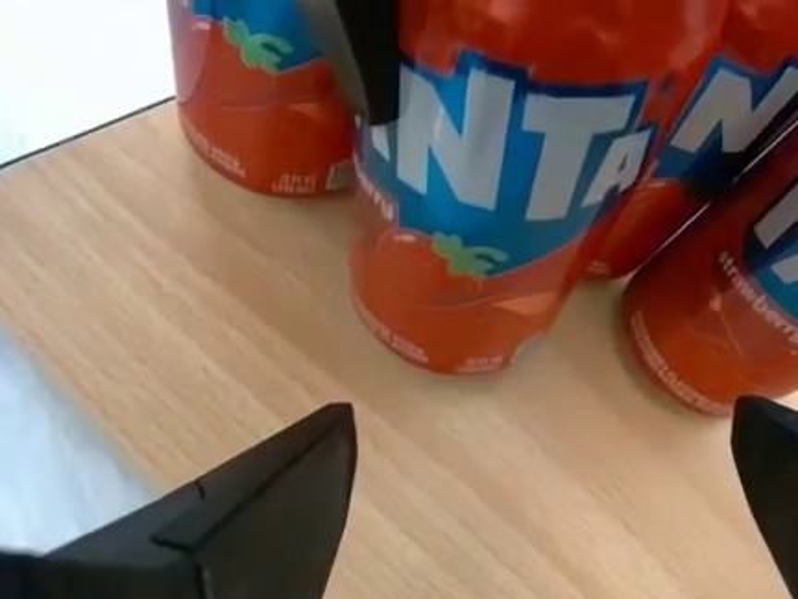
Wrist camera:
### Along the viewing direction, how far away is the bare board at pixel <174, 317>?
170 mm

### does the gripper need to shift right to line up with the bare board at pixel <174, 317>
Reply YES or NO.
NO

